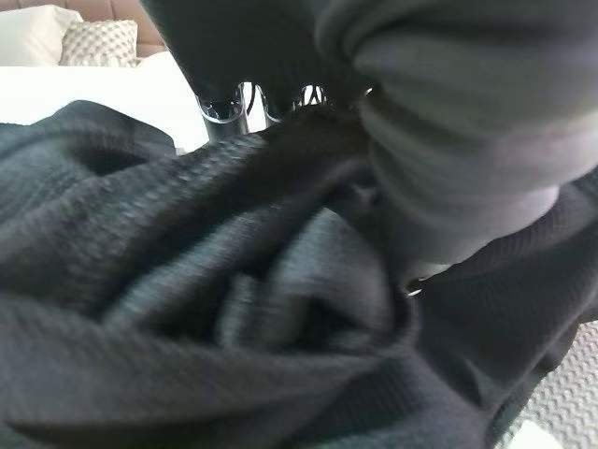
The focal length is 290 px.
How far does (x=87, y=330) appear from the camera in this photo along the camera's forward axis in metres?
0.065

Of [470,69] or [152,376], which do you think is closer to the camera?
[470,69]

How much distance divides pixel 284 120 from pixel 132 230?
52 mm

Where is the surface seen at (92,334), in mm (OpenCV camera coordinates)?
(-48, 20, 65)

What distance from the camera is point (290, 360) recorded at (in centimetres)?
6.9

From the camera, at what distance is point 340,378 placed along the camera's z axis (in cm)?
6.9

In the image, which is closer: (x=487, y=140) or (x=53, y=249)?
(x=487, y=140)

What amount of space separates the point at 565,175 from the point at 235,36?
80 mm

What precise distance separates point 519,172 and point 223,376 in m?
0.091

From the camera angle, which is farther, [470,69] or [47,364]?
[47,364]

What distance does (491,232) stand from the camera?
72 millimetres

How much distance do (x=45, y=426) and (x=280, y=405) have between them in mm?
59

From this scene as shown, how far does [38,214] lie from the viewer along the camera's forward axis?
0.081m

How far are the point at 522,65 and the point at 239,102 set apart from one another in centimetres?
8.4

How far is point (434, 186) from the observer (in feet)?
0.200

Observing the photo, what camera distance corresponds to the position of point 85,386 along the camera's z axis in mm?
74

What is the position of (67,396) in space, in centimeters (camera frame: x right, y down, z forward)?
(-6.1, 3.8, 7.4)

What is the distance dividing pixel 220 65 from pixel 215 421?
94 millimetres

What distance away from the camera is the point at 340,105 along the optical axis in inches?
3.21

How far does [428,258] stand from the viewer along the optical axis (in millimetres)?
74

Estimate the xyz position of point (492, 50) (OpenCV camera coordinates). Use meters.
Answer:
(0.026, -0.027, 0.040)
